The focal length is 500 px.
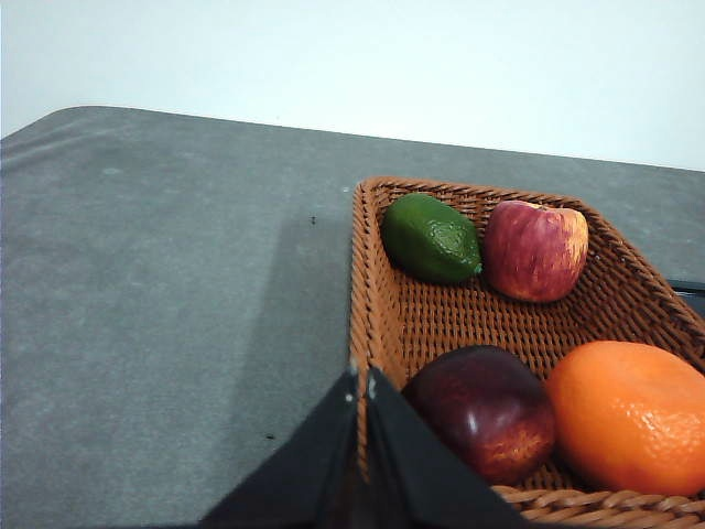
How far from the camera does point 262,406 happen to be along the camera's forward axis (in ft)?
0.903

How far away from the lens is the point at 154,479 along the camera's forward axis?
231 millimetres

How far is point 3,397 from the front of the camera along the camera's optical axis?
10.20 inches

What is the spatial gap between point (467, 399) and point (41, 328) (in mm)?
260

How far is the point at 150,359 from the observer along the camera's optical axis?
0.295 metres

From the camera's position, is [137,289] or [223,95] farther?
[223,95]

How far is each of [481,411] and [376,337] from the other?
58 millimetres

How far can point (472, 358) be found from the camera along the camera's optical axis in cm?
21.9

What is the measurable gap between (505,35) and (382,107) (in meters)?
0.181

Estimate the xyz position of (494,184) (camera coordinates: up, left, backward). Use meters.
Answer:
(0.096, -0.155, -0.611)

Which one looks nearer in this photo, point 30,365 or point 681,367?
point 681,367

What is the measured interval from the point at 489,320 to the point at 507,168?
0.381 meters

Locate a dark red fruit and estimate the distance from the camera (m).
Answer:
[483, 410], 0.199 m

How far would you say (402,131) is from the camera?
71.8 cm

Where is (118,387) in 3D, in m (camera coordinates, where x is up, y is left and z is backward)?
(-0.067, 0.135, -0.274)

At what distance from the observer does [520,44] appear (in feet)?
2.159

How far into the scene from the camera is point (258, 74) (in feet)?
2.209

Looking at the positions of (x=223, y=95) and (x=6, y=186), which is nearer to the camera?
(x=6, y=186)
